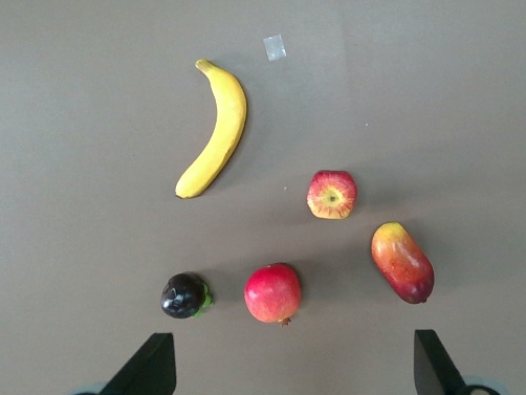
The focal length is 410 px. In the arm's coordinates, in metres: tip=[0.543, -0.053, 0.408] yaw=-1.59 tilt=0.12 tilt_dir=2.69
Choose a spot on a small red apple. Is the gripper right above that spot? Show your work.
Small red apple: at (331, 194)
Spot straight below the gripper: (328, 180)
Gap right in the picture ~ 0.004 m
Gap up in the picture ~ -0.017 m
Picture right, in the arm's axes = (cos(yaw), sin(yaw)) = (cos(-1.59), sin(-1.59)) = (-0.019, -1.000)
Picture up, in the arm's axes = (-sin(yaw), cos(yaw)) = (1.000, -0.019)
Move = gap right * picture right + gap up * picture up = 0.004 * (-0.019, -1.000) + (-0.017) * (1.000, -0.019) = (-0.017, -0.004) m
Goal = tip + move = (0.543, -0.053) + (-0.017, -0.004) = (0.526, -0.057) m
Distance to move = sqrt((-0.017)**2 + (-0.004)**2) = 0.017 m
Lined up (within 0.02 m)? 0.017 < 0.02, so yes
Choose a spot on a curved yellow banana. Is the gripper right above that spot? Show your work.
Curved yellow banana: at (217, 131)
Spot straight below the gripper: (328, 180)
Gap right in the picture ~ -0.145 m
Gap up in the picture ~ 0.064 m
Picture right, in the arm's axes = (cos(yaw), sin(yaw)) = (cos(-1.59), sin(-1.59)) = (-0.019, -1.000)
Picture up, in the arm's axes = (-sin(yaw), cos(yaw)) = (1.000, -0.019)
Move = gap right * picture right + gap up * picture up = -0.145 * (-0.019, -1.000) + 0.064 * (1.000, -0.019) = (0.067, 0.144) m
Goal = tip + move = (0.543, -0.053) + (0.067, 0.144) = (0.610, 0.091) m
Distance to move = sqrt(0.067**2 + 0.144**2) = 0.159 m
Lined up (within 0.02 m)? 0.159 >= 0.02, so no
